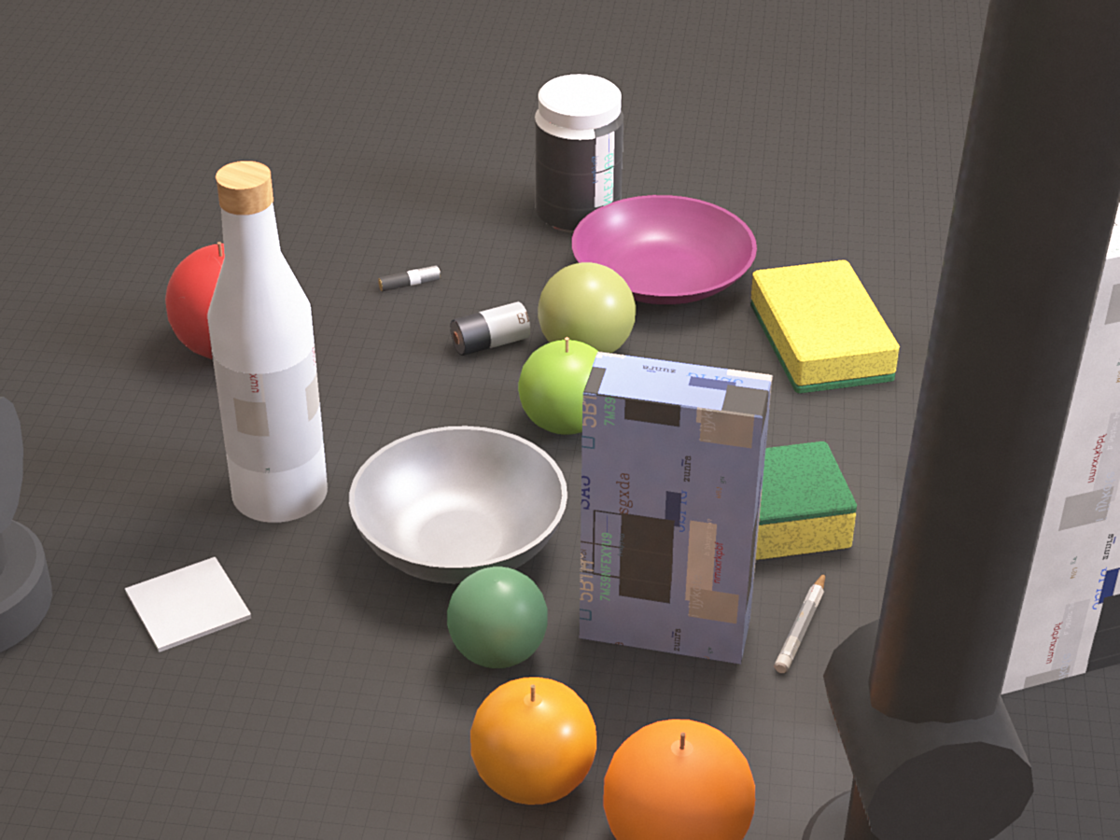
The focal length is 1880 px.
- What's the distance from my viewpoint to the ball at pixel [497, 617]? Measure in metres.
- 1.035 metres
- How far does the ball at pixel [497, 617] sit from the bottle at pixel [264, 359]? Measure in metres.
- 0.207 metres
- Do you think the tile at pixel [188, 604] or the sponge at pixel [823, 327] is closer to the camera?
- The tile
